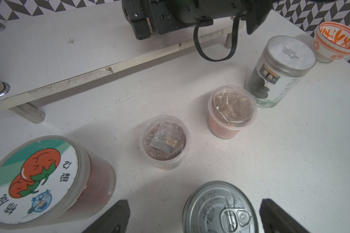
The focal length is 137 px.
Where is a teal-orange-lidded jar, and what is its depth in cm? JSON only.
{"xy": [32, 182], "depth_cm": 13.4}
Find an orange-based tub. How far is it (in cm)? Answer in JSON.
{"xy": [231, 112], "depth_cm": 21.8}
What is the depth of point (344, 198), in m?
0.232
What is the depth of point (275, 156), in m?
0.257
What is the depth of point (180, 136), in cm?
19.4
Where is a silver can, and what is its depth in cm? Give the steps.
Position in the image: (218, 212)
Opposite edges: (183, 209), (254, 209)
Size in pixels = 254 - 183 = 71 px
Physical size ≈ 7.4 cm
Depth = focal length · physical size / size in pixels = 137 · 7.4 / 71 = 14.3 cm
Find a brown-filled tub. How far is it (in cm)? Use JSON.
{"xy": [164, 142], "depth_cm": 18.8}
